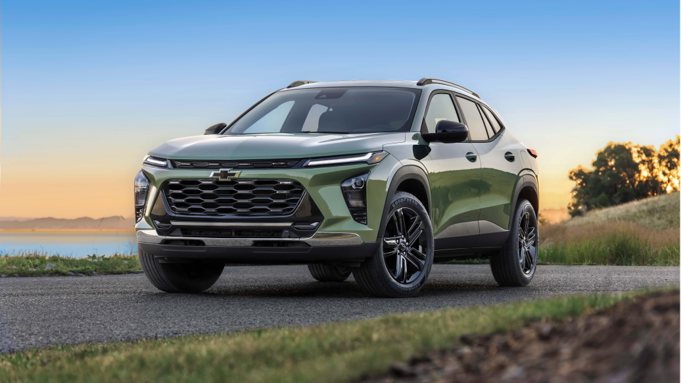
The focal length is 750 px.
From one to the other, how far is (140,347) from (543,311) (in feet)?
7.63

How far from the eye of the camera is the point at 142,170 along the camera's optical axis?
7062 millimetres

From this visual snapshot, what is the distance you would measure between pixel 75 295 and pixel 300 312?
2821 millimetres

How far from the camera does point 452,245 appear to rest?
25.1ft

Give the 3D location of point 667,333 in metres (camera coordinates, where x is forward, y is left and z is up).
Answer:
(2.74, -1.20, -0.52)

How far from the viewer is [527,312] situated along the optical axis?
3.40 metres

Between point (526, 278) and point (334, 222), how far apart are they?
141 inches

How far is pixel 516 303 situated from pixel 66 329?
3208 mm

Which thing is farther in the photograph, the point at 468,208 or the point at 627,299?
the point at 468,208

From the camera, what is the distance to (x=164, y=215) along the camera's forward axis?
6789 mm

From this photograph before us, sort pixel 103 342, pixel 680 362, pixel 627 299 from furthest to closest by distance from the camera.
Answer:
pixel 103 342
pixel 627 299
pixel 680 362

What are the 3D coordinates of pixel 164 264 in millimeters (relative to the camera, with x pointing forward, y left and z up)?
(7281, 1720, -714)

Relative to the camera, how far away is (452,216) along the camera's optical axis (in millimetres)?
7656

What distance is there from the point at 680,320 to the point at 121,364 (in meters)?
2.48

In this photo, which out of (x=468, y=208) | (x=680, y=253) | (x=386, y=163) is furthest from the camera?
(x=680, y=253)

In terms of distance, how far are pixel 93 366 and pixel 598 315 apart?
2385 mm

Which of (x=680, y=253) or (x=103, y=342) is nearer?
(x=103, y=342)

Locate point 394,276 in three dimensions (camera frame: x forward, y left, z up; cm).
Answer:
(686, -50, -78)

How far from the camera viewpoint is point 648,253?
1669cm

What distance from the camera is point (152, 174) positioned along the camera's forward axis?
22.5 ft

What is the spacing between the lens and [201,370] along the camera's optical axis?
10.5 feet

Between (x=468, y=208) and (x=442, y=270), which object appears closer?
(x=468, y=208)

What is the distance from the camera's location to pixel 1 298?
7402 mm
